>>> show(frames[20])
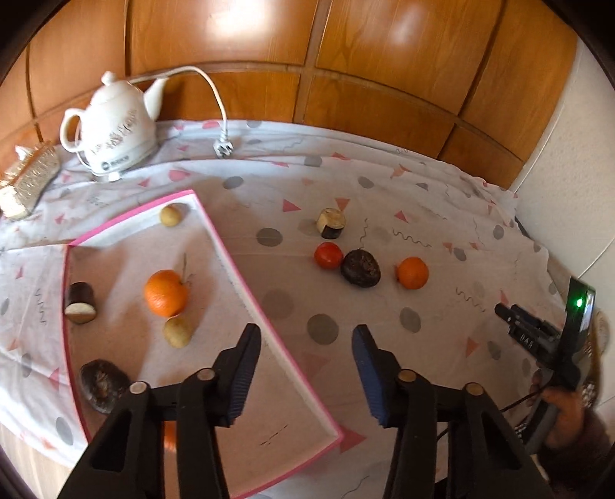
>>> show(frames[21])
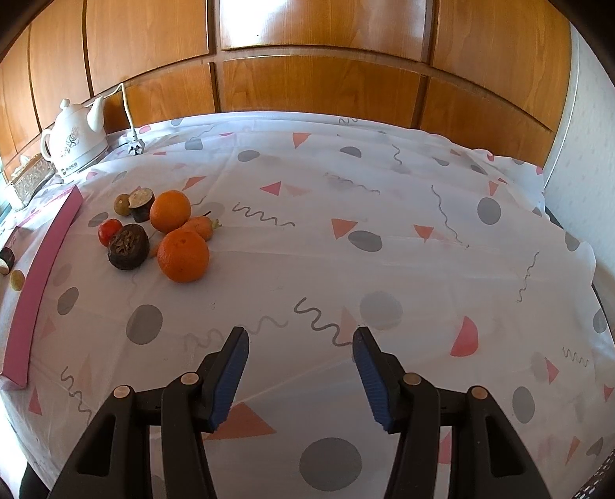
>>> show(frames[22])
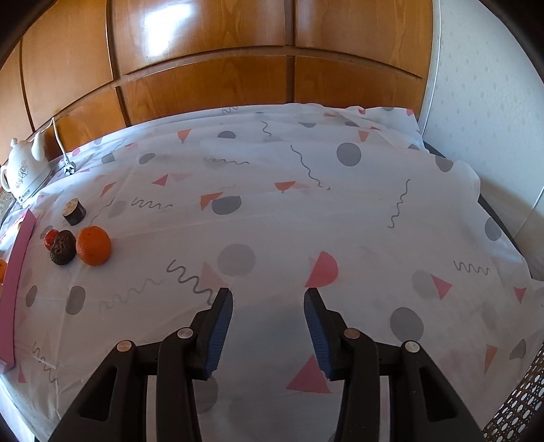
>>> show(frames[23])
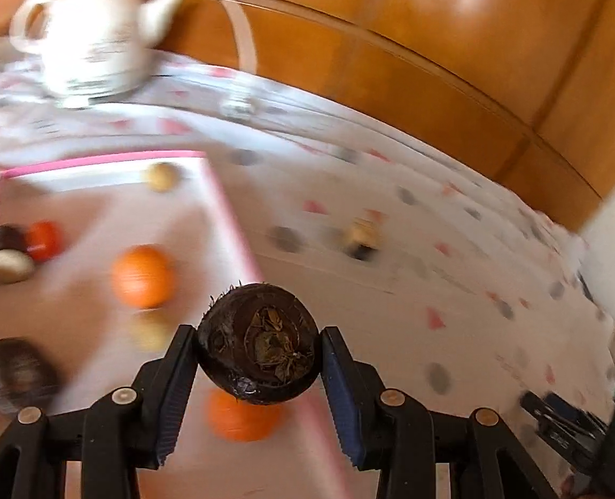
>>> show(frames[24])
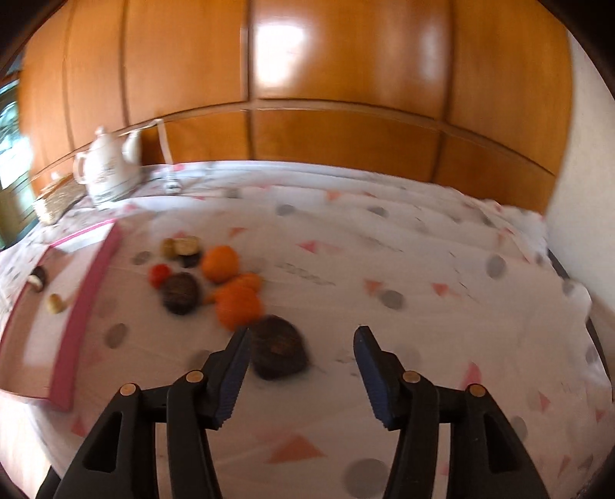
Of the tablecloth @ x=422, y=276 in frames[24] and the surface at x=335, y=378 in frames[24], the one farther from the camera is the tablecloth @ x=422, y=276 in frames[24].
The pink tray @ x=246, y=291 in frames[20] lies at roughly 185 millimeters from the camera.
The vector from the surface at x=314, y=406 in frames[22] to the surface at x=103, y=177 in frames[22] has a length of 405 millimeters.
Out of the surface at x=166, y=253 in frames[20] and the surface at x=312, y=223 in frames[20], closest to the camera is the surface at x=166, y=253 in frames[20].
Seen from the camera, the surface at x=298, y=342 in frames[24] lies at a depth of 165 millimeters.
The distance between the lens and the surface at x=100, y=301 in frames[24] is 196 millimeters.
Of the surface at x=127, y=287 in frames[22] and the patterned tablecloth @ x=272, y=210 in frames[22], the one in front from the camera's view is the surface at x=127, y=287 in frames[22].
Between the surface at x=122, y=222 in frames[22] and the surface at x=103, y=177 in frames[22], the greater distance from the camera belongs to the surface at x=103, y=177 in frames[22].
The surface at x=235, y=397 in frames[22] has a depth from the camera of 87 millimeters.
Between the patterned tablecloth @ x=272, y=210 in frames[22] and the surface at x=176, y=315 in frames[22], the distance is 126 millimeters.
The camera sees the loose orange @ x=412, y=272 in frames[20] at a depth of 244 millimeters.
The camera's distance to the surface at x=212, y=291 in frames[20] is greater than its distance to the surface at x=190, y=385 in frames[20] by 143 millimeters.
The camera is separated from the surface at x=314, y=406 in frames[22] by 82 millimeters.
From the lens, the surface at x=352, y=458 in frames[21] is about 85 millimeters away.
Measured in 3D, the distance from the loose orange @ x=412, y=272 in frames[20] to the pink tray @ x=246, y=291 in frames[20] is 178 millimeters.
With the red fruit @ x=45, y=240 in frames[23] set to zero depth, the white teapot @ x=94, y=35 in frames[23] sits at 89 millimeters.
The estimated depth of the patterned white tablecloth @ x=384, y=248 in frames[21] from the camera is 196 millimeters.
